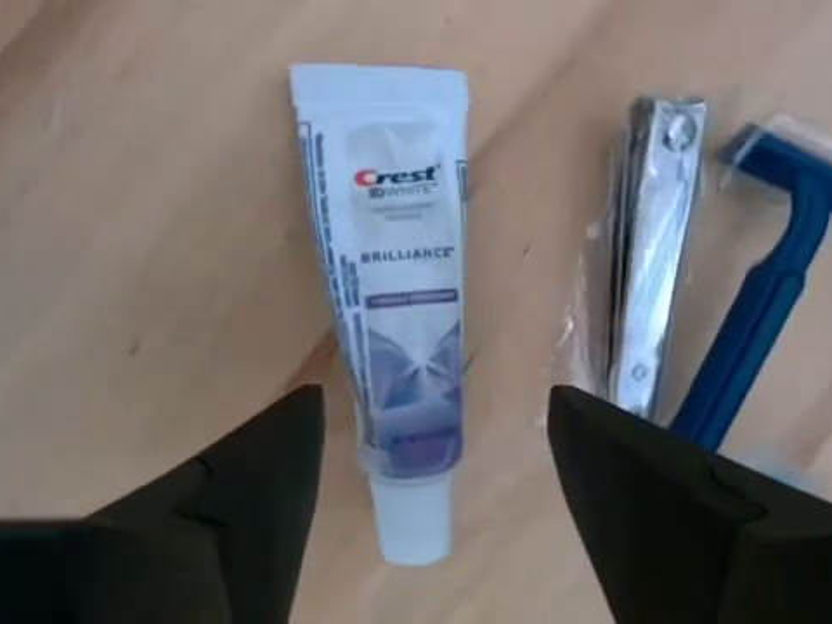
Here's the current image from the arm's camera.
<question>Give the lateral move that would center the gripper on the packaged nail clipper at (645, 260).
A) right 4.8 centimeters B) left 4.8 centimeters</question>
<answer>A</answer>
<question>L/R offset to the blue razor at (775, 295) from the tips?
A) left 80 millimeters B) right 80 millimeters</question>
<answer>B</answer>
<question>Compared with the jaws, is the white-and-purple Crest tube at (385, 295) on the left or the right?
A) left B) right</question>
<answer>A</answer>
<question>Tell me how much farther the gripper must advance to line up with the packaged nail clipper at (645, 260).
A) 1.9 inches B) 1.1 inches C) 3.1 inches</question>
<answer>B</answer>
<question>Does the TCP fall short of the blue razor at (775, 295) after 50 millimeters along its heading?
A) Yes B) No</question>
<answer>B</answer>
